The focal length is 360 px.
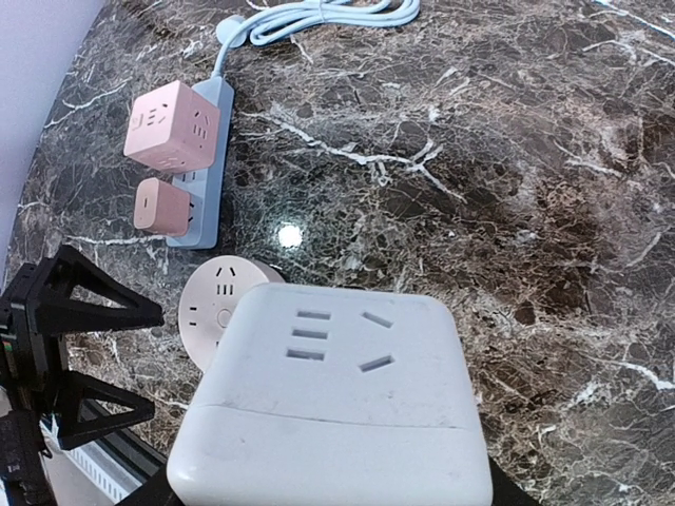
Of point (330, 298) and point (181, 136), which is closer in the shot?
point (330, 298)

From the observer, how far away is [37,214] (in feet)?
1.563

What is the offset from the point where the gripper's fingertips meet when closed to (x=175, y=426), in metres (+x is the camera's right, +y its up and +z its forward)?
(-0.150, -0.118, 0.214)

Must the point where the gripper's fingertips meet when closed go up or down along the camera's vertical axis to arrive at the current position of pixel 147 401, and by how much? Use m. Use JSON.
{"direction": "down", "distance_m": 0.059}

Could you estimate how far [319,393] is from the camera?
62 mm

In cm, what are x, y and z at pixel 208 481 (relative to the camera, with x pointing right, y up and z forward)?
(-1.9, -3.6, 4.7)

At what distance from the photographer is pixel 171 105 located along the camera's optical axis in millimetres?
254

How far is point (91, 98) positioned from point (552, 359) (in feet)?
2.243

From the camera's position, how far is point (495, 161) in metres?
0.247

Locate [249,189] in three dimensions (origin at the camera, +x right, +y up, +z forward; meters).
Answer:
(-0.071, 0.058, 0.319)

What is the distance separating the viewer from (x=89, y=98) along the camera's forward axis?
1.544 feet

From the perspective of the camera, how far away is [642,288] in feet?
0.636

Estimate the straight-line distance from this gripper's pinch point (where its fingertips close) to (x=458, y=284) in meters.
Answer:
0.180

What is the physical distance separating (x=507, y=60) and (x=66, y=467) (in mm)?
728

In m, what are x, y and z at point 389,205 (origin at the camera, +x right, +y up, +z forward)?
(0.047, 0.037, 0.272)

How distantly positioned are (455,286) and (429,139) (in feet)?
0.378

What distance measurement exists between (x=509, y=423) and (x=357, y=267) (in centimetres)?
16.4

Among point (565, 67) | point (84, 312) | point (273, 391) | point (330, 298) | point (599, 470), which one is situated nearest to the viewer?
point (273, 391)

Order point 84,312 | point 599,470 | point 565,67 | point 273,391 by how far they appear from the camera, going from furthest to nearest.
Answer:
point 565,67 > point 599,470 > point 84,312 > point 273,391

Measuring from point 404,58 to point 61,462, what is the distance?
0.678 metres

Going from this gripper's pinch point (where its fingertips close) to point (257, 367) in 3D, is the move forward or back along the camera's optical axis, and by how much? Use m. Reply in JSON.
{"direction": "back", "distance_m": 0.027}

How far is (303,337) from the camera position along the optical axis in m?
0.074

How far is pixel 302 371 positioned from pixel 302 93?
0.996 ft

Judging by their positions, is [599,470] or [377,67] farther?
[377,67]

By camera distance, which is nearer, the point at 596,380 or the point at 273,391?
the point at 273,391

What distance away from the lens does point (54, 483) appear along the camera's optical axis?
38.0cm

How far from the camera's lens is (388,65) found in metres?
0.290
